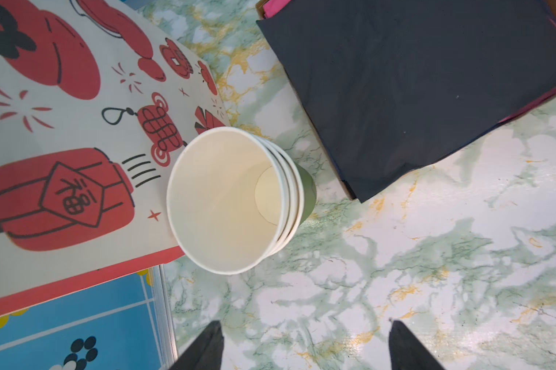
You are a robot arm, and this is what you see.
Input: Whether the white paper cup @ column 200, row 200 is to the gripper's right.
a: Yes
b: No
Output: b
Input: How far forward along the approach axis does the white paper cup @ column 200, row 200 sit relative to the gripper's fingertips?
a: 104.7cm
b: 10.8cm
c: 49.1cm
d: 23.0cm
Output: b
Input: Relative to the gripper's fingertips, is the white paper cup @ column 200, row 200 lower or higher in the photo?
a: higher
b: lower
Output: a
